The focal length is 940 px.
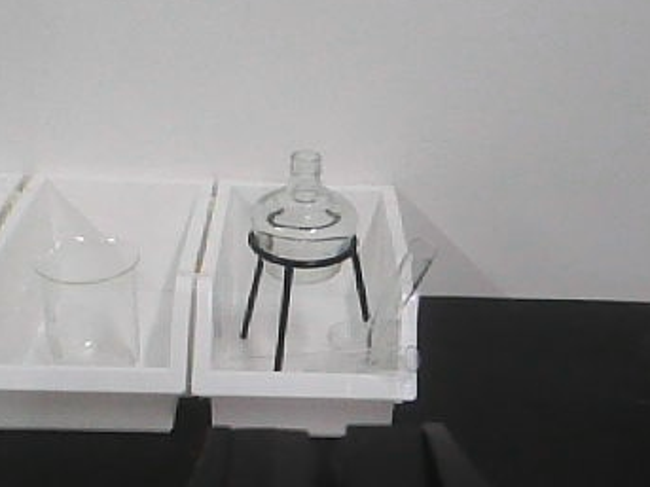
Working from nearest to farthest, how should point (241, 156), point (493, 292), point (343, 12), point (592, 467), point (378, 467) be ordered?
point (378, 467)
point (592, 467)
point (343, 12)
point (241, 156)
point (493, 292)

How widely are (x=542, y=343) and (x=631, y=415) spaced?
0.106 m

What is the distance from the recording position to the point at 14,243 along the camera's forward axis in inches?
27.81

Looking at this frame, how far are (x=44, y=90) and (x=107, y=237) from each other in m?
0.136

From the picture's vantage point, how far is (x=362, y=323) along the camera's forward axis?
2.415 feet

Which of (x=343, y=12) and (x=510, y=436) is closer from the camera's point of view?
(x=510, y=436)

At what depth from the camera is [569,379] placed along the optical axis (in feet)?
2.516

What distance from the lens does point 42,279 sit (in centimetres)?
67.3

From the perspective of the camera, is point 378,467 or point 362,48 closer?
point 378,467

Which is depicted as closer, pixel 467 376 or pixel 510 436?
pixel 510 436

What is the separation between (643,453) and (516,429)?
9.2 centimetres

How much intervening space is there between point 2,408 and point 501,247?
1.470 feet

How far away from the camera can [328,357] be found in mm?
722

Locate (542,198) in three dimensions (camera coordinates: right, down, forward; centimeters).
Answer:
(19.4, -4.0, 83.4)

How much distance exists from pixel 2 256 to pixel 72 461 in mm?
157

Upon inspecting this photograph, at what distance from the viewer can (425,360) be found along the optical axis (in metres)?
0.779

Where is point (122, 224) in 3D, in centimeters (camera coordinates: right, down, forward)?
(-17.6, -1.6, 81.7)

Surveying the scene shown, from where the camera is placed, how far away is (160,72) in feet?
2.530

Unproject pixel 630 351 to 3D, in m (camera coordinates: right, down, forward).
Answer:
(0.263, 0.093, 0.809)

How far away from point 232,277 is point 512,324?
0.856 feet

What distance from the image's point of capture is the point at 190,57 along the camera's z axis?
76.6 centimetres

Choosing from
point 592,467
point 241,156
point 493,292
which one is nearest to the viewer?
point 592,467

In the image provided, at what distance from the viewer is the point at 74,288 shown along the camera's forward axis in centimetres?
66.7
